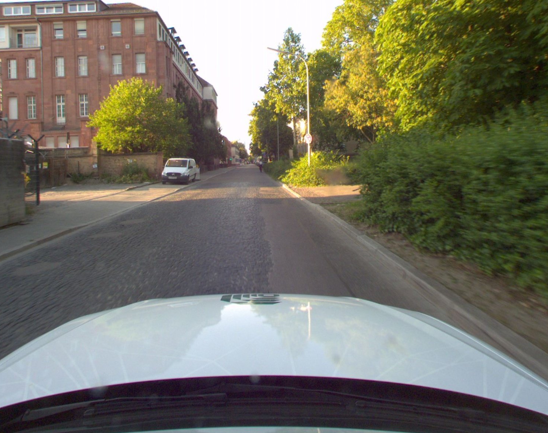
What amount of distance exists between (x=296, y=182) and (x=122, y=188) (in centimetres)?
1065

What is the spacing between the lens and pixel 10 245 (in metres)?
6.61

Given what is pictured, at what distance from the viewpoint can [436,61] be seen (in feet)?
34.9

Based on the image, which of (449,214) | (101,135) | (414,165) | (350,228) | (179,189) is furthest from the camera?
(101,135)

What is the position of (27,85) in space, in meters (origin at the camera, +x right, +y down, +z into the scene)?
(-27.22, -14.11, 35.78)

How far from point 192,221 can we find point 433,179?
18.1ft

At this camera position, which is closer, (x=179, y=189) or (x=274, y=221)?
(x=274, y=221)

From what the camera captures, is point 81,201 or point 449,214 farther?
point 81,201

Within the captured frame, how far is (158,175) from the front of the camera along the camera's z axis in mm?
27003

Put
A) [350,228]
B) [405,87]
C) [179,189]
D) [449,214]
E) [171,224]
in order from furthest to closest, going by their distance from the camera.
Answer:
1. [179,189]
2. [405,87]
3. [171,224]
4. [350,228]
5. [449,214]

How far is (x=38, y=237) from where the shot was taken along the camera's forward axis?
289 inches

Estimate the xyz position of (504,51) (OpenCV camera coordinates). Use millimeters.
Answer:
(5630, -4011, 8770)

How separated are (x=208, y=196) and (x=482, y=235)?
38.2 feet

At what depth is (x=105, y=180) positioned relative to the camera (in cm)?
2586

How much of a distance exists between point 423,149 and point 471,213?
174 centimetres

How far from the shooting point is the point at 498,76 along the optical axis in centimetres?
872

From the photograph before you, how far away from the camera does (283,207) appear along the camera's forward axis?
11.2 meters

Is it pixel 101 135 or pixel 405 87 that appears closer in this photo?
pixel 405 87

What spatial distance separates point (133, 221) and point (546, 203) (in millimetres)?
8682

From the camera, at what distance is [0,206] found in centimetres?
792

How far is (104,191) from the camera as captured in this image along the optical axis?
753 inches

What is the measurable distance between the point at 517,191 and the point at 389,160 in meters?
2.85

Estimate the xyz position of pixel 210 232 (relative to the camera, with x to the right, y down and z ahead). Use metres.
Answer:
(-1.33, 0.30, 7.43)
